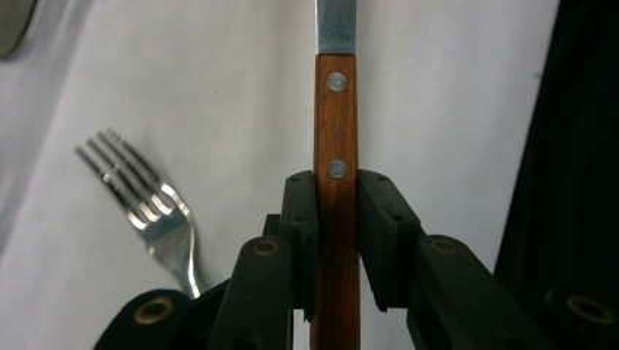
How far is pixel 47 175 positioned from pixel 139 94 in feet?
0.185

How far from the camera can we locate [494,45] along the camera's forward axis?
15.0 centimetres

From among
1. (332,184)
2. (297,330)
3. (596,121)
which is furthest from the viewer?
(596,121)

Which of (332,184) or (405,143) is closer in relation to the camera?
(332,184)

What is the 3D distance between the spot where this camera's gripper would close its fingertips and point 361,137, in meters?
0.043

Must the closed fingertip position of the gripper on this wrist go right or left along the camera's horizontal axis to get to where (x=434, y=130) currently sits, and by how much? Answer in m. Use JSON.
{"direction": "right", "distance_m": 0.048}

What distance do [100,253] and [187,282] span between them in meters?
0.042

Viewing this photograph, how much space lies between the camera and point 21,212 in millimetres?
143

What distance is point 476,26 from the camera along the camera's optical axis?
0.151 meters

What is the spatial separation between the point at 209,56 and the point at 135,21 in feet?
0.135

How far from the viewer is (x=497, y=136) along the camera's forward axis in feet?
0.477

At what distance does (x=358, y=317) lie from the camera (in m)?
0.085

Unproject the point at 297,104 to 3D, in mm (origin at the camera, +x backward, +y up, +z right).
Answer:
(-148, 33, -6)

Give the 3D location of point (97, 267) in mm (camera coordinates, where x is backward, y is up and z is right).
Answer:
(-141, -41, -95)

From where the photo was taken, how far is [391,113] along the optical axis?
0.147 meters

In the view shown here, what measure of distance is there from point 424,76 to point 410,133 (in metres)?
0.028

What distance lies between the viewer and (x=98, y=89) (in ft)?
0.489

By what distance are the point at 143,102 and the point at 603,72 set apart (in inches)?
9.36

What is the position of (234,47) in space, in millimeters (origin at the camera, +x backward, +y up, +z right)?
(-151, 61, -36)

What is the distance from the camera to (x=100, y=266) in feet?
0.461

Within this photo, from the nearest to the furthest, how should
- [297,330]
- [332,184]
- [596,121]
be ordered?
[332,184], [297,330], [596,121]

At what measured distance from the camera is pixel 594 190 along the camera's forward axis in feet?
0.566

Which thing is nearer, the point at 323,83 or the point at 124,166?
the point at 323,83

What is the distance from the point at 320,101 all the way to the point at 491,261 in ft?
0.362

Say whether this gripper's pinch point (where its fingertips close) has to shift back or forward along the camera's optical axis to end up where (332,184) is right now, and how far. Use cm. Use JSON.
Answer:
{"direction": "back", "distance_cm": 2.7}

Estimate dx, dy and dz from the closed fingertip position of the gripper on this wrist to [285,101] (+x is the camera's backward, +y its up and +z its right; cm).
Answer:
(-3.4, 4.2, -2.1)

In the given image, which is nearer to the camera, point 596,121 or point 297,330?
point 297,330
